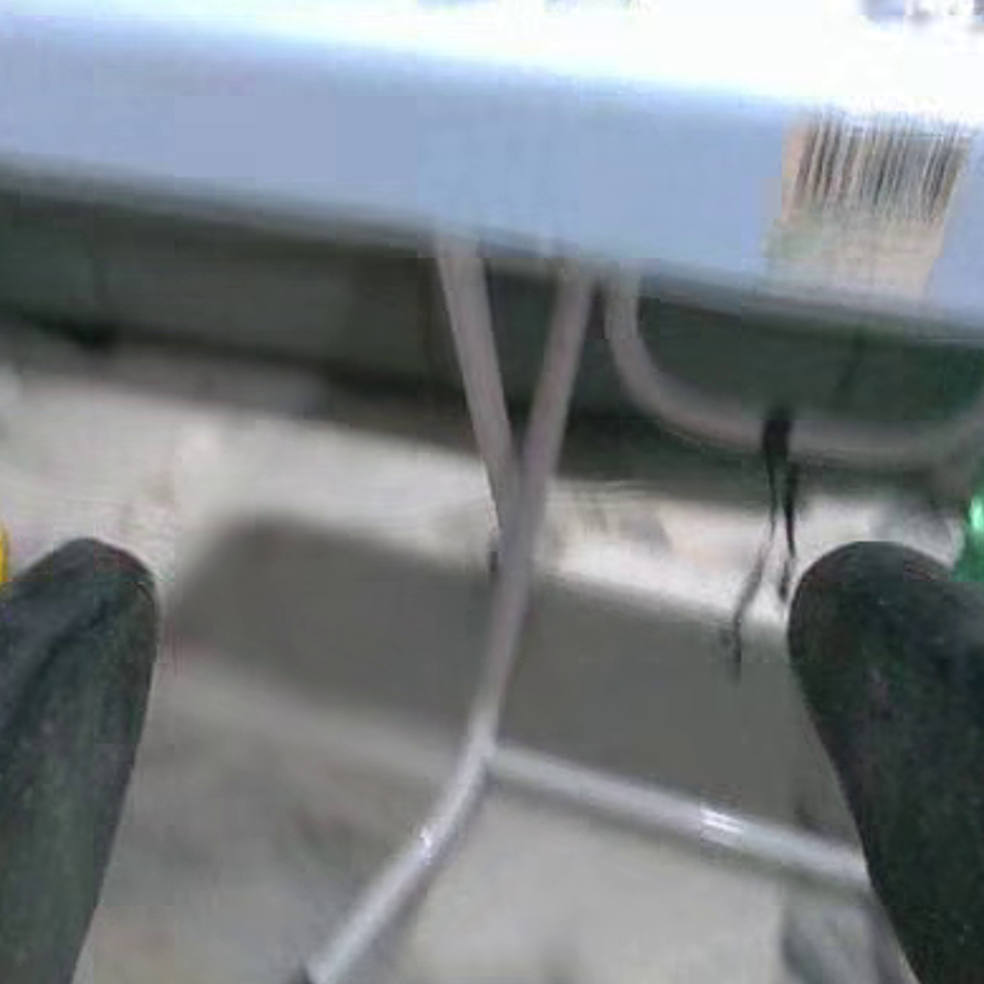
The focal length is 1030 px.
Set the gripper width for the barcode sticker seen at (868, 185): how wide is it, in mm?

roughly 30 millimetres

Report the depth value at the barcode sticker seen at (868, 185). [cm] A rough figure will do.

Approximately 20 centimetres.

